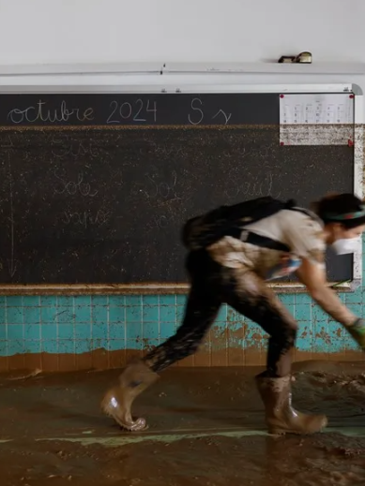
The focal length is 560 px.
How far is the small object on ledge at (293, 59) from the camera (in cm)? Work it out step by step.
Endpoints: (278, 59), (312, 59)
Real span ≈ 23.0 cm
Span in the image = 312 - 278 = 34 px
Distance from the camera = focal length × real span / span in the image = 560 × 23.0 / 34 = 378.8 cm
